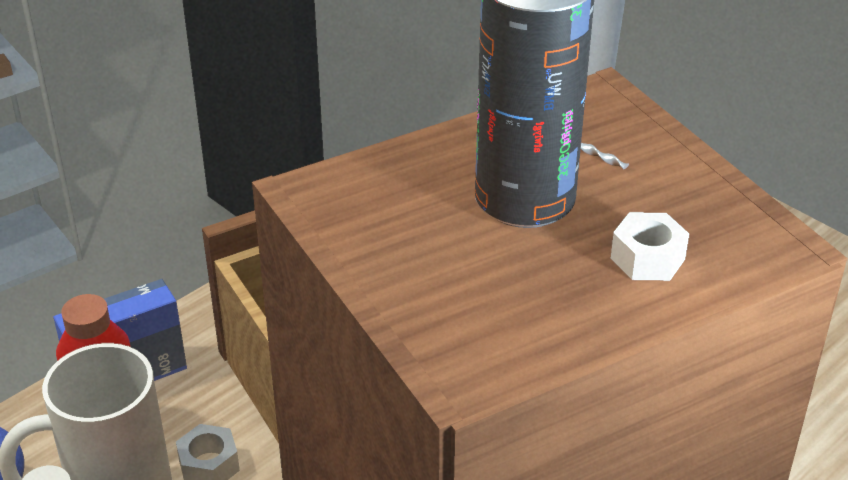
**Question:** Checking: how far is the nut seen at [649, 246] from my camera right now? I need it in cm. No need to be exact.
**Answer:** 65 centimetres or so.

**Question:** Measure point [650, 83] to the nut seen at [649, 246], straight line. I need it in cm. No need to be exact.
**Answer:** Around 243 centimetres, point to point.

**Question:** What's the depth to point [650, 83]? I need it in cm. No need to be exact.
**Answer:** 303 centimetres or so.

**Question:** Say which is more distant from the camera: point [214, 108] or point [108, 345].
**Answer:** Point [214, 108], it's more distant.

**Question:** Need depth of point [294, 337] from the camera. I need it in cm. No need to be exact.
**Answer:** The camera is 74 centimetres from point [294, 337].

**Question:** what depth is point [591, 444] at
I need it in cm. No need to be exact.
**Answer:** Close to 64 centimetres.

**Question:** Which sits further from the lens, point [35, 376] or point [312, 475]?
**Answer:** Point [35, 376] lies farther out.

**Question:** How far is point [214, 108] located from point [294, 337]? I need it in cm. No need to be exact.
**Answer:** About 182 centimetres.

